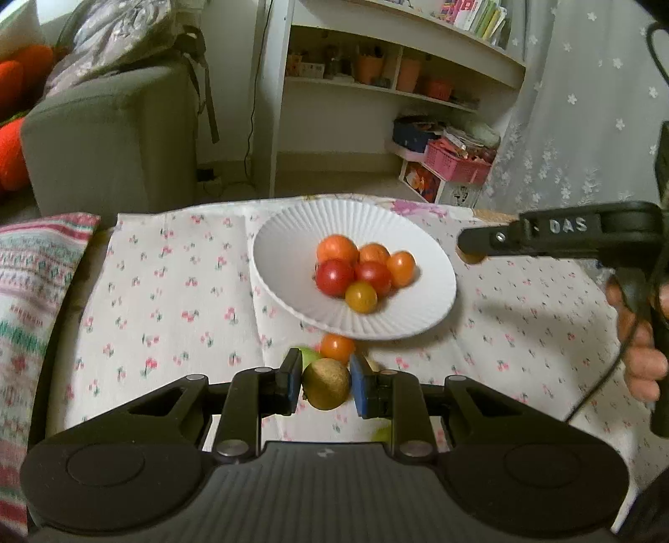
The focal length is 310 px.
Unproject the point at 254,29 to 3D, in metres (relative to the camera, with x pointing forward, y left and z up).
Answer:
(0.809, 0.250, 0.917)

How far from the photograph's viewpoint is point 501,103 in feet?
3.29

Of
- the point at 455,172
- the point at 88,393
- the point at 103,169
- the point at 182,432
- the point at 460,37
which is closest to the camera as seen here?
the point at 182,432

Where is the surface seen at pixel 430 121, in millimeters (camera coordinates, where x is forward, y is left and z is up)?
(1189, -467, 733)

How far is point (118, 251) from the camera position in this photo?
31.8cm

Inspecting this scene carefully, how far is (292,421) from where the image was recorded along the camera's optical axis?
225 mm

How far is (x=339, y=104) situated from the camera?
1.17 metres

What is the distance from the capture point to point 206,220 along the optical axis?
38.4cm

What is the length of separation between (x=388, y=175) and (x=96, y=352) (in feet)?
4.83

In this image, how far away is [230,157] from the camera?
113.7 centimetres

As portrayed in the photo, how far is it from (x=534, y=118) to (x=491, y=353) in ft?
3.26

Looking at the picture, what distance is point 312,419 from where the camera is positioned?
22.9cm

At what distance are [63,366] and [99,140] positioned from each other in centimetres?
26.0

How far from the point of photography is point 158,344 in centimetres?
25.2

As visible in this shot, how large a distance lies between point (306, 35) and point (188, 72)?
614 millimetres

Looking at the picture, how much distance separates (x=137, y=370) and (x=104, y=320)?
75 mm

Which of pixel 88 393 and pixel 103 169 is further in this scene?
pixel 103 169

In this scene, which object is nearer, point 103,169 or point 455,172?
point 103,169

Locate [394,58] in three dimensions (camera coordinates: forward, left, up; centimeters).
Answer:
(93.5, -26.5, 86.9)

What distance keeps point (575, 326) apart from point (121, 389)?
1.836ft

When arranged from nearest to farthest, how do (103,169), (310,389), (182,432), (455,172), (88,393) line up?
(182,432) < (310,389) < (88,393) < (103,169) < (455,172)

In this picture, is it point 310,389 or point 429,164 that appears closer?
point 310,389

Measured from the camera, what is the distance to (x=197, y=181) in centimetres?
108.0
